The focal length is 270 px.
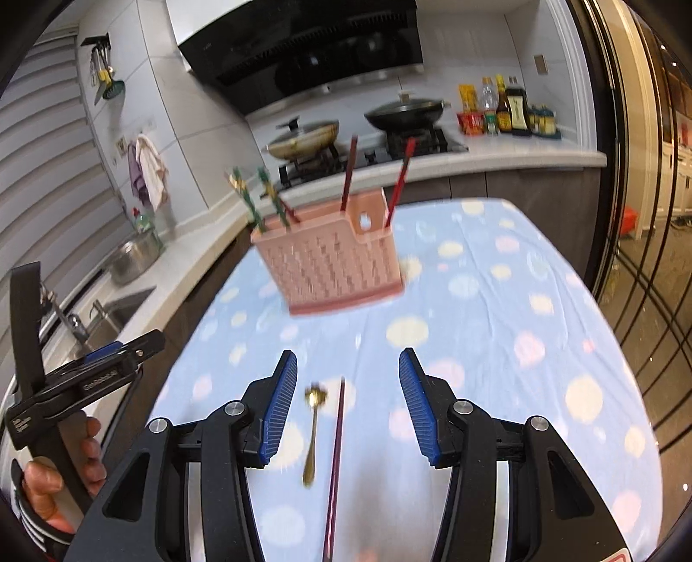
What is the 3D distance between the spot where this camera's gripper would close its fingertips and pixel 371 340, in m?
0.217

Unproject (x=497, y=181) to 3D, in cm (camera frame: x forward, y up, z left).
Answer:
(68.7, 33.7, -46.2)

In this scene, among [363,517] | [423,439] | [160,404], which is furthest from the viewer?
[160,404]

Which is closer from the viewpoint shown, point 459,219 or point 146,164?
point 459,219

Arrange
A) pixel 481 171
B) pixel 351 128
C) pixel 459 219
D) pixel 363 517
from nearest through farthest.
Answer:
pixel 363 517, pixel 459 219, pixel 481 171, pixel 351 128

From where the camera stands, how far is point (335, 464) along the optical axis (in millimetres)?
225

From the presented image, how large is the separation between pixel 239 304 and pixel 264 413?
1.511 ft

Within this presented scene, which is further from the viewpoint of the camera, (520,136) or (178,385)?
(520,136)

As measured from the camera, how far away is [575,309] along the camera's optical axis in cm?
26.4

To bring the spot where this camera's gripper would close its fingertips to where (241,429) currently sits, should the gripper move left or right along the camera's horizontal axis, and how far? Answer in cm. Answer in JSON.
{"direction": "left", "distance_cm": 3.3}

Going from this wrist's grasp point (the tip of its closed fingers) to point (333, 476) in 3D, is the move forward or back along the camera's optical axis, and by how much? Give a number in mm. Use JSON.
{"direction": "forward", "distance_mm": 86}

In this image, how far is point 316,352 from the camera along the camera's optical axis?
1.149 ft

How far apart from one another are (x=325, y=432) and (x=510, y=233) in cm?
45.7

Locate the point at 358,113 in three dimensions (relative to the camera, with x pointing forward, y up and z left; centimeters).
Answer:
(108.5, 85.0, -5.3)

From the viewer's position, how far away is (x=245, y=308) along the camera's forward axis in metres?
0.479

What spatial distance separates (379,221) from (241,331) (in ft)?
0.945

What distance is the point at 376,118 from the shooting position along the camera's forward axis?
83.3 cm

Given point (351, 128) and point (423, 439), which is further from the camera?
point (351, 128)

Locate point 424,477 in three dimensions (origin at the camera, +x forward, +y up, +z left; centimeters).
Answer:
(19.2, -16.8, -6.9)

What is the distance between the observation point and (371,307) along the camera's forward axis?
1.283ft

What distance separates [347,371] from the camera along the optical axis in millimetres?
314

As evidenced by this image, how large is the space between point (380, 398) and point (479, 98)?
1361 millimetres

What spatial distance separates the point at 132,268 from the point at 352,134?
1.133 metres

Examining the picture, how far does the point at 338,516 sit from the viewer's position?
180 mm

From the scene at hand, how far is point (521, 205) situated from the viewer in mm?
720

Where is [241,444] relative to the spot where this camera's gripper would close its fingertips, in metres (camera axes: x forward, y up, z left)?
(-0.065, -0.008, 0.032)

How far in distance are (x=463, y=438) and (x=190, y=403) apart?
15.68 inches
